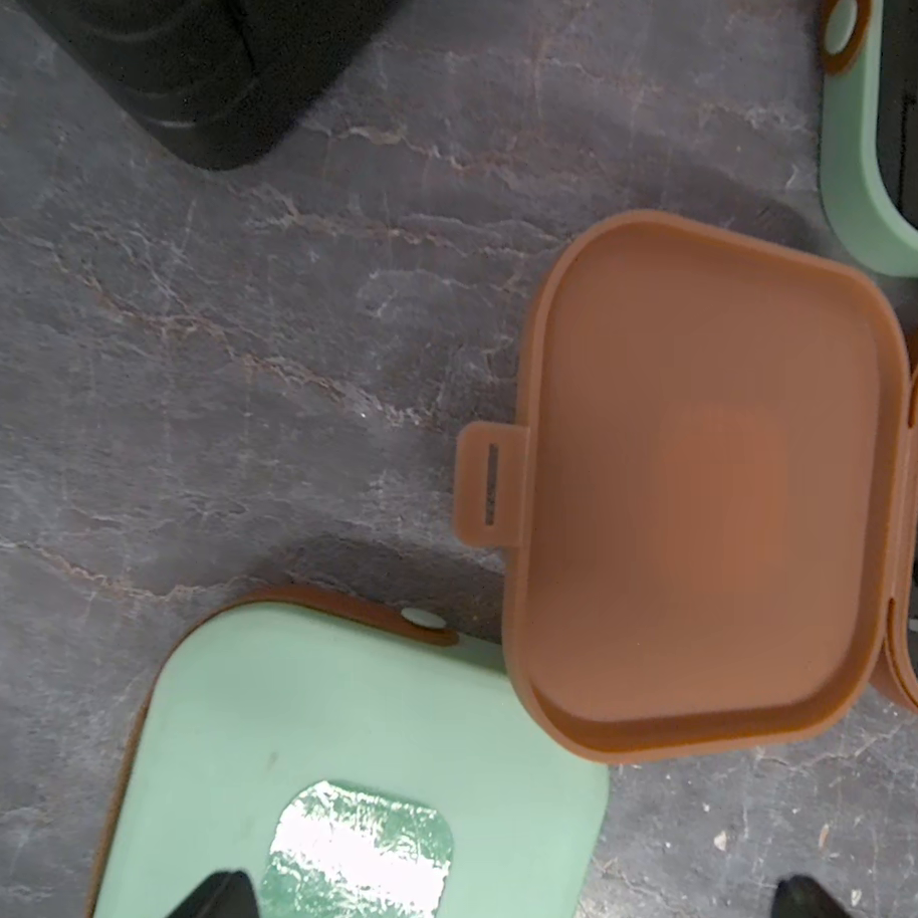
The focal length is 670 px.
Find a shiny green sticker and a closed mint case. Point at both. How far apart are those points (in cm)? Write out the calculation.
Shiny green sticker: at (357, 878), depth ≈ 15.3 cm
Closed mint case: at (370, 712), depth ≈ 15.0 cm
Offset across the image ≈ 3.6 cm
Depth offset = 15.3 - 15.0 = 0.3 cm
Total distance = √(offset across the image² + depth offset²) = √(3.6² + 0.3²) = 3.6 cm
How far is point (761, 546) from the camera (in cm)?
16.0
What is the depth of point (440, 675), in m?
0.15
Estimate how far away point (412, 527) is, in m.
0.18
